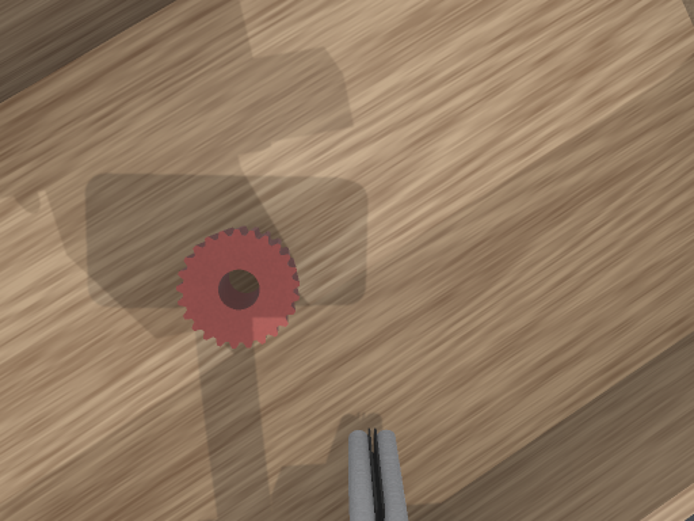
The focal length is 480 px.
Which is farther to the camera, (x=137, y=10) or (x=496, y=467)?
(x=496, y=467)

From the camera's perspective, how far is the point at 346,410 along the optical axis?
14.6cm

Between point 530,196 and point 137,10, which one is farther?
point 530,196

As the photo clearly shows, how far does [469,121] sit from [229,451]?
4.72 inches

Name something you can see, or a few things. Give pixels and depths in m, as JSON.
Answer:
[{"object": "tray", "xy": [410, 234], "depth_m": 0.143}, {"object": "gear", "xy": [231, 304], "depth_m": 0.118}]

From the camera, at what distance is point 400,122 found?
0.14 meters

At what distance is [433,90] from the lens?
140 mm

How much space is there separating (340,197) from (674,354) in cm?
11.8

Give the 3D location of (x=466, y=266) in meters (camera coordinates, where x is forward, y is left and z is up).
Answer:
(0.147, -0.036, -0.002)

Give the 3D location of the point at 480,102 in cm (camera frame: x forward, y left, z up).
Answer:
(14.2, -3.9, 4.6)

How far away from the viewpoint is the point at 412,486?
152mm

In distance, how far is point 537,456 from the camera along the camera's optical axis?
0.15 metres

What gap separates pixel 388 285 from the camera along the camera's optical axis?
144mm

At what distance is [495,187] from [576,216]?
0.092 feet

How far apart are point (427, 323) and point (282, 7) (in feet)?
0.32

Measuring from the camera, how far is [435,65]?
0.457ft

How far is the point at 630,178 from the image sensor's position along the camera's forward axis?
15.1cm
